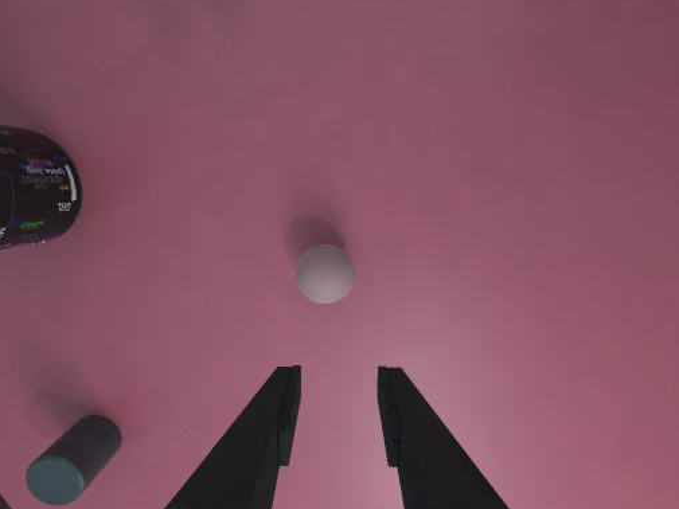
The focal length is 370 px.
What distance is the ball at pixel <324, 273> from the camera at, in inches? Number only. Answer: 7.6
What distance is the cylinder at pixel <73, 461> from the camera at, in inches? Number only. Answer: 8.4
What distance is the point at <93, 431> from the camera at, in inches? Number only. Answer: 9.2
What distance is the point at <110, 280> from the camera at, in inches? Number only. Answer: 9.0
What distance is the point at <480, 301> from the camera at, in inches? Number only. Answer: 9.1
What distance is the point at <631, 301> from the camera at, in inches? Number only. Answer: 9.0
